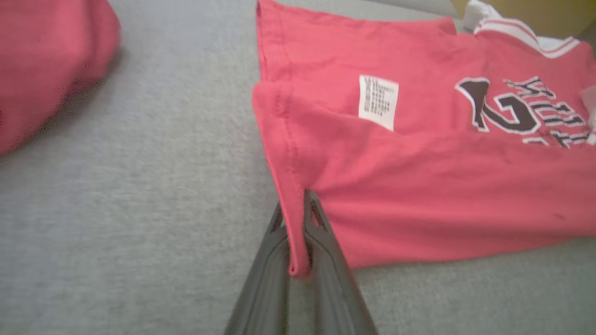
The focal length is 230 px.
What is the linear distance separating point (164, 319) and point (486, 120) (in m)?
0.231

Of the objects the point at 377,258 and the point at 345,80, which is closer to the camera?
the point at 377,258

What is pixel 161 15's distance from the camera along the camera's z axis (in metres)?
0.185

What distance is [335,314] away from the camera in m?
0.057

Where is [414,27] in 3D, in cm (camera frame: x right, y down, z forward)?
(11.3, -14.7, 21.6)

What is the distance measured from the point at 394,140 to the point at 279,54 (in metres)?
0.105

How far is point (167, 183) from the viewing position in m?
0.107

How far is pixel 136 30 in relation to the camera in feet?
0.547

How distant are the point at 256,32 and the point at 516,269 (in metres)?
0.243

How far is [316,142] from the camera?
11.3cm

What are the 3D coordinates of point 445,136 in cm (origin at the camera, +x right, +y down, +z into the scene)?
(9.0, -2.5, 13.6)

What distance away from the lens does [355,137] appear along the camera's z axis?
4.75 inches

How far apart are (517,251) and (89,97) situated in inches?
10.18

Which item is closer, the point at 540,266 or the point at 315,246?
the point at 315,246

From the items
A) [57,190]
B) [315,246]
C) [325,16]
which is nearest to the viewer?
[315,246]

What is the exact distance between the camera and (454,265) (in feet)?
0.372

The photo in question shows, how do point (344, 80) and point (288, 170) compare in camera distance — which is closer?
point (288, 170)

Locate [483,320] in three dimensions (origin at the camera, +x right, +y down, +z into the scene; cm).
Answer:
(9.0, 7.0, 10.5)

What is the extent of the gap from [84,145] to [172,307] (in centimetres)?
9.1

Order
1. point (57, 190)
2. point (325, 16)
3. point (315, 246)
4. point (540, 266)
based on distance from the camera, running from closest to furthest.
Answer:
point (315, 246) → point (57, 190) → point (540, 266) → point (325, 16)

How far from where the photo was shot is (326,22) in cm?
20.7

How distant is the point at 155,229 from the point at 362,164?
4.01 inches

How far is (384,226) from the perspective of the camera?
11.2 cm
